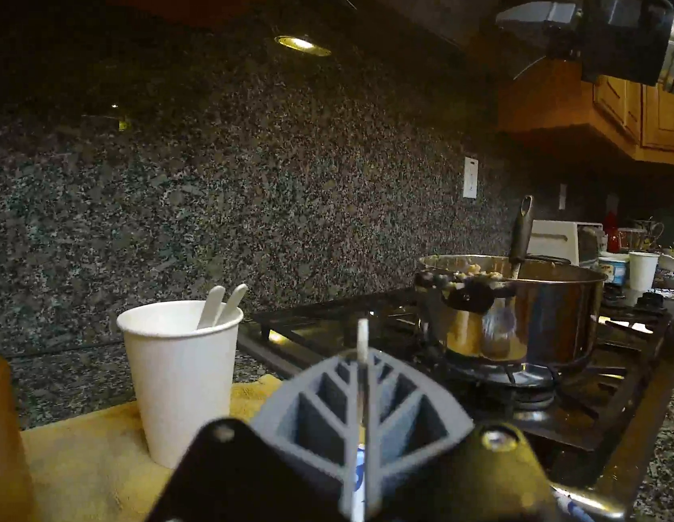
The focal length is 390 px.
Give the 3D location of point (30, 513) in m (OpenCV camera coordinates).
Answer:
(-0.140, 0.114, 0.148)

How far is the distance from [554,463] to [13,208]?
23.95 inches

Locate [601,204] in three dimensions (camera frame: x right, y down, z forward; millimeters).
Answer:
(1525, -323, 2066)

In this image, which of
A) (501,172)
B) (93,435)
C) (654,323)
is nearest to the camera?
(93,435)

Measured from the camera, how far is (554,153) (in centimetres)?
137.8

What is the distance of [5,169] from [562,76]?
4.071 ft

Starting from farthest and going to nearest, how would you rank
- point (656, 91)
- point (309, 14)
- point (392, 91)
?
point (656, 91), point (392, 91), point (309, 14)

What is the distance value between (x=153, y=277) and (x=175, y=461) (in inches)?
13.32

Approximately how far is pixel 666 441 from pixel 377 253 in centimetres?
63.0

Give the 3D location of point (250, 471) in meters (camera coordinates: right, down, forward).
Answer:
(-0.016, 0.039, 0.070)

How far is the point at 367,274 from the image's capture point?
2.761 ft

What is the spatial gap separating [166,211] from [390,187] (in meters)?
0.48

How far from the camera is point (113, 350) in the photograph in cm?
50.0

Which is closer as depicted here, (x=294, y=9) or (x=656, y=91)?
(x=294, y=9)

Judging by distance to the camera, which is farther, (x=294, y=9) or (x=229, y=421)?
(x=294, y=9)

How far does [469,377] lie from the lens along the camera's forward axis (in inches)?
14.46

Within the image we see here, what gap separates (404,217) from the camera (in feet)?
2.97

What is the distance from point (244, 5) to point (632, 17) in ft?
1.47

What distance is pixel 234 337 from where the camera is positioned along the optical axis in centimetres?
28.4

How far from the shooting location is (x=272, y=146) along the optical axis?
0.65 metres

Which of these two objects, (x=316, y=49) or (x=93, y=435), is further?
(x=316, y=49)

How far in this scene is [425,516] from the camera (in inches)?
2.35

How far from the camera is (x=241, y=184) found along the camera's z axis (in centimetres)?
62.3
